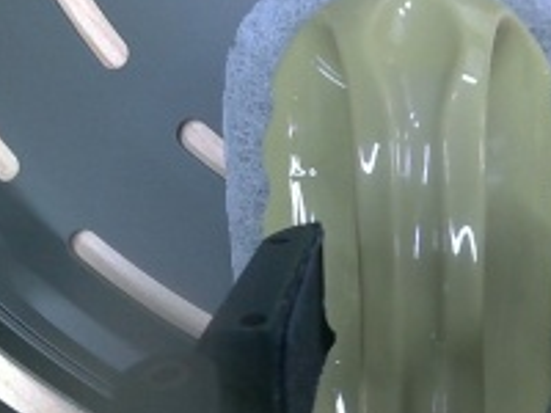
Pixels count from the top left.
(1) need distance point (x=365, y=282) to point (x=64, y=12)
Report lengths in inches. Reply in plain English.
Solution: The direct distance between point (x=365, y=282) and point (x=64, y=12) works out to 4.4 in.
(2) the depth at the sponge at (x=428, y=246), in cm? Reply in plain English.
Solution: Looking through the camera, the sponge at (x=428, y=246) is about 8.9 cm away.
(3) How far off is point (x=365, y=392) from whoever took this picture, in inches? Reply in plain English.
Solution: The camera is separated from point (x=365, y=392) by 3.7 in.
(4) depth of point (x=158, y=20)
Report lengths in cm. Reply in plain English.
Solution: From the viewpoint of this photo, point (x=158, y=20) is 15.9 cm away.
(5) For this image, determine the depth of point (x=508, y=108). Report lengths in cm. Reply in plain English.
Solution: Point (x=508, y=108) has a depth from the camera of 9.1 cm.
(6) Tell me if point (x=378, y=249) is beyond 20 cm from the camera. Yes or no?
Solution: no
